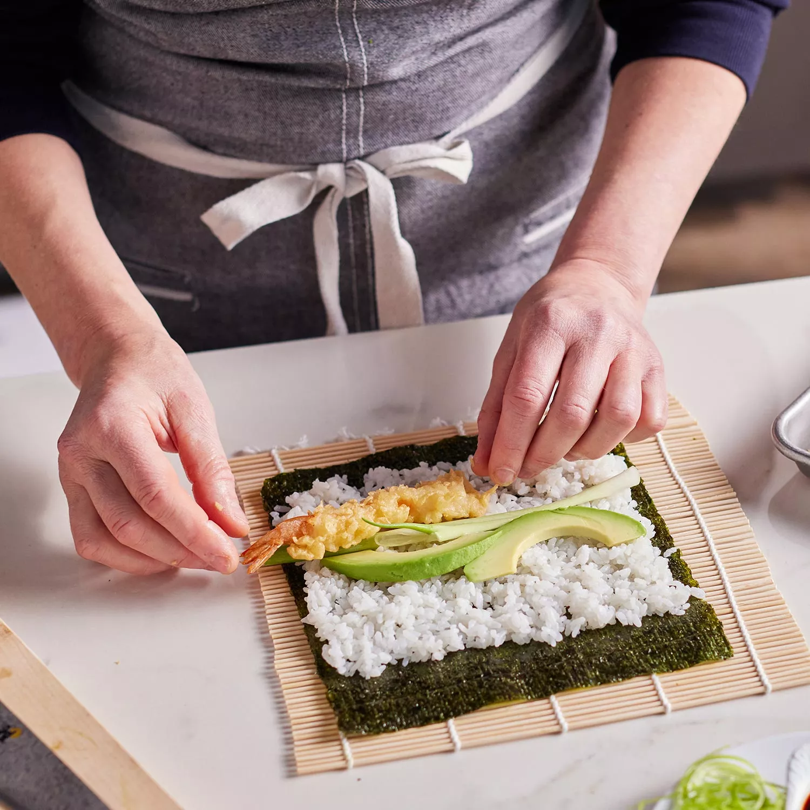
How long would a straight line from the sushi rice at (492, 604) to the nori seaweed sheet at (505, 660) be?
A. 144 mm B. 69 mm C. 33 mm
C
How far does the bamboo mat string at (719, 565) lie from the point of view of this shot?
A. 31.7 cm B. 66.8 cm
B
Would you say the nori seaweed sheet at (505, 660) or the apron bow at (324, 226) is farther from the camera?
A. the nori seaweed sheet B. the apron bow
B
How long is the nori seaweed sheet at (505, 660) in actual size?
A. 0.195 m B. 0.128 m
A
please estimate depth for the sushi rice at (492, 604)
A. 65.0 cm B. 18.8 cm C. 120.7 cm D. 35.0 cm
A
